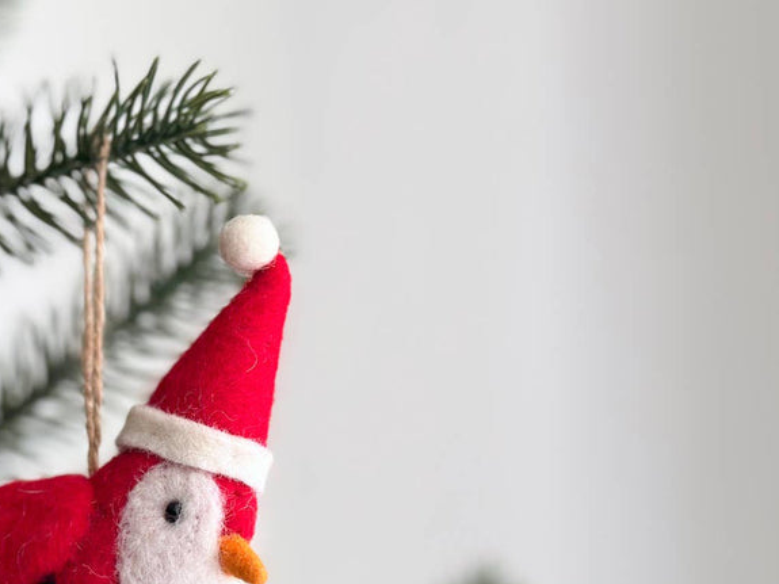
Question: Taking depth into account, what's the distance between the felt bird ornament at (113, 529) and the knotted string hanger at (95, 309)? Measure in centimeters.
Answer: The distance is about 5.5cm.

Question: What's the depth to the knotted string hanger at (95, 309)? Measure in centimeters.
Answer: Roughly 38.4cm.

Question: what is distance of the surface at (107, 138) to the camera
Measure in centimeters.
Answer: Maybe 34.9cm.

Question: Camera distance of the felt bird ornament at (113, 529)? Measure in centimeters.
Answer: It's about 35.9cm away.

Question: what depth is the surface at (221, 526) at
Measure in centimeters.
Answer: That's 35.7cm.

Question: How far do you reckon the surface at (164, 119) is from the surface at (129, 538)? Measure in centimeters.
Answer: My estimate is 8.8cm.

Question: Find the distance between the surface at (221, 526) and the surface at (107, 138). Measure in centimeters.
Answer: approx 8.5cm

